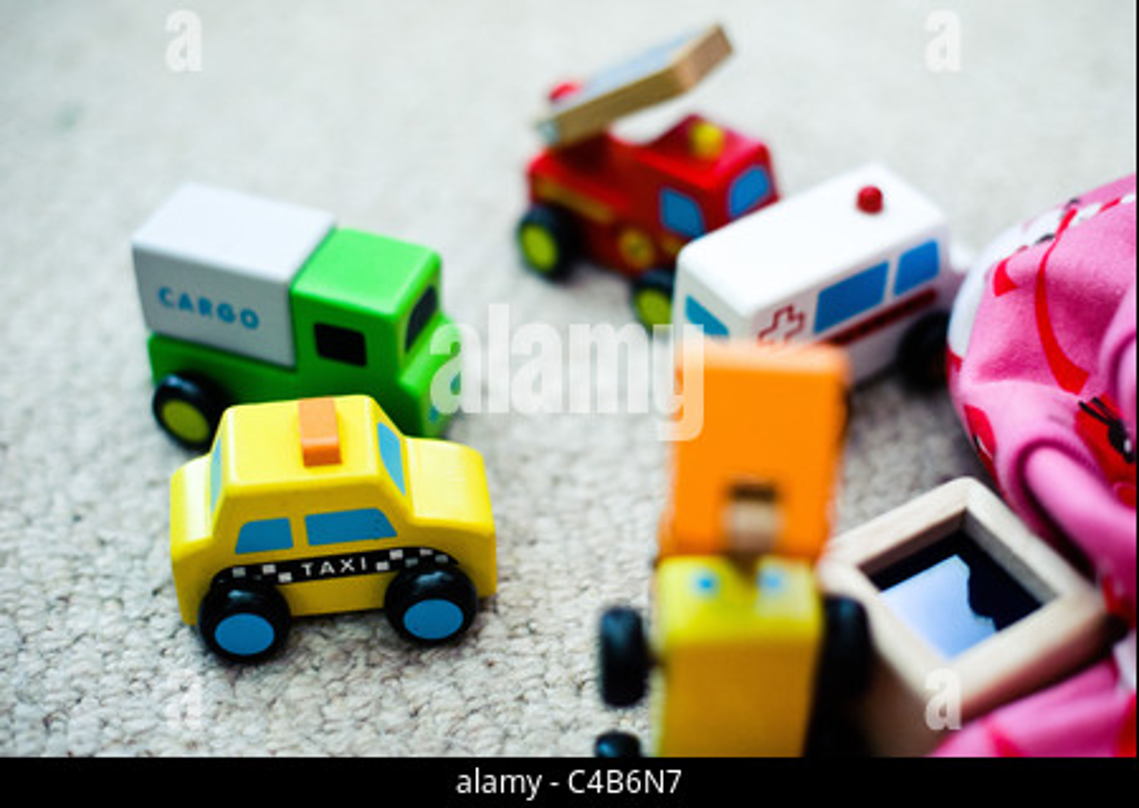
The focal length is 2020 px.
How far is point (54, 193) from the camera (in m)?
0.56
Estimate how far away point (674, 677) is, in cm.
36.7
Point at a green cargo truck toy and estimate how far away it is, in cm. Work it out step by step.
Pixel: (284, 312)
Edge pixels: (137, 284), (456, 345)
Span in the image = √((456 - 137)² + (345 - 284)²) = 325 px
Real span ≈ 7.5 cm
Depth = focal length · real span / span in the image = 2020 · 7.5 / 325 = 46.6 cm
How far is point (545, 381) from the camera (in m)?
0.51
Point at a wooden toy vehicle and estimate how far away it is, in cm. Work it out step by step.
Pixel: (745, 568)
Edge pixels: (720, 756), (780, 350)
Span in the image = √((780 - 720)² + (756 - 350)²) = 410 px
Real span ≈ 7.3 cm
Depth = focal length · real span / span in the image = 2020 · 7.3 / 410 = 36.0 cm
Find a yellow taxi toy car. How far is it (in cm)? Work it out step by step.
Pixel: (327, 525)
Edge pixels: (170, 530), (492, 523)
Span in the image = √((492 - 170)² + (530 - 523)²) = 322 px
Real span ≈ 6.8 cm
Depth = focal length · real span / span in the image = 2020 · 6.8 / 322 = 42.7 cm
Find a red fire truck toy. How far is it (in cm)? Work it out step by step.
Pixel: (639, 176)
Edge pixels: (558, 277), (730, 46)
Span in the image = √((730 - 558)² + (277 - 46)²) = 288 px
Real span ≈ 7.3 cm
Depth = focal length · real span / span in the image = 2020 · 7.3 / 288 = 51.2 cm
